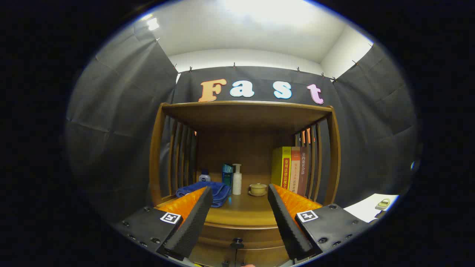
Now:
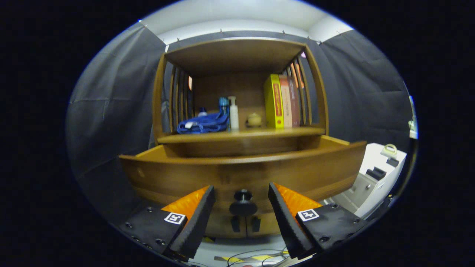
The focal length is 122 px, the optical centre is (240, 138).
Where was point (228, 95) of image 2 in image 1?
[233, 159]
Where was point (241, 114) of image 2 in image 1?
[244, 181]
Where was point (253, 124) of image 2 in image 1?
[256, 193]
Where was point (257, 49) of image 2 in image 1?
[273, 115]
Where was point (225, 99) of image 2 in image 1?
[229, 166]
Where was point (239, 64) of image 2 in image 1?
[249, 125]
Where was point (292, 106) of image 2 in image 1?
[300, 181]
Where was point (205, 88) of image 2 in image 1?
[210, 143]
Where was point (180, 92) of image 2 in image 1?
[181, 152]
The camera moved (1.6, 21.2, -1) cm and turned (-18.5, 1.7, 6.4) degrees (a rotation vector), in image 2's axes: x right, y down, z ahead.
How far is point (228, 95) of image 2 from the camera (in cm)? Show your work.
Same point in image 1: (233, 159)
Lens distortion: too large to triangulate
Estimated depth: about 71.3 cm
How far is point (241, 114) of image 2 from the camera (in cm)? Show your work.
Same point in image 1: (244, 181)
Lens distortion: too large to triangulate
Estimated depth: about 73.3 cm
